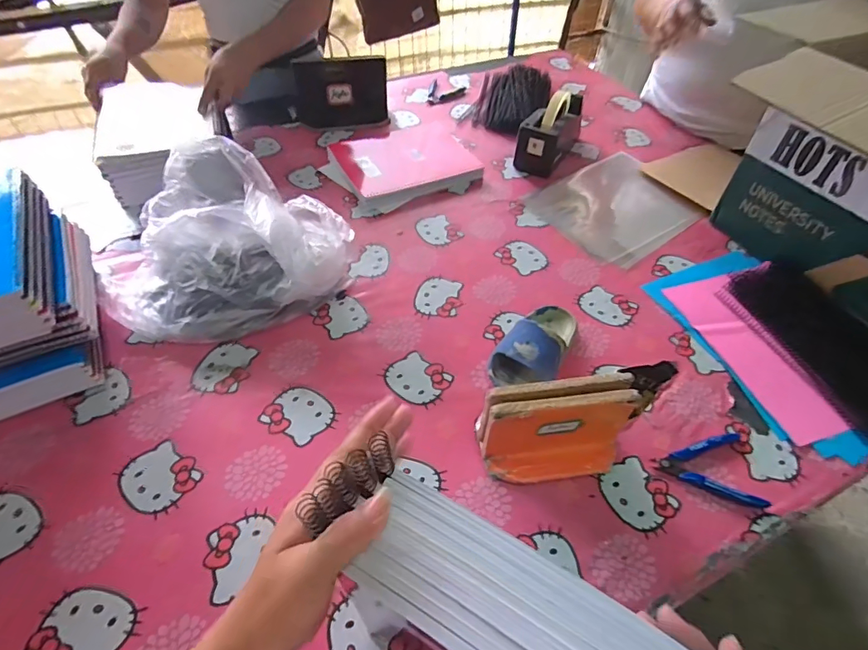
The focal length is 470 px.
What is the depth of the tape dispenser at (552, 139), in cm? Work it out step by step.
Edge pixels: (560, 89), (537, 177)
True span parallel to the image plane ≈ 18.4 cm
Span in pixels = sqrt((560 - 537)^2 + (177 - 89)^2) = 91 px
Distance from the camera = focal length * true span / span in pixels = 470 * 18.4 / 91 = 95.0 cm
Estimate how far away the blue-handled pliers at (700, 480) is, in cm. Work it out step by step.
Edge pixels: (657, 462), (770, 505)
True span parallel to the image plane ≈ 14.0 cm
Span in pixels = sqrt((770 - 657)^2 + (505 - 462)^2) = 121 px
Distance from the camera = focal length * true span / span in pixels = 470 * 14.0 / 121 = 54.4 cm
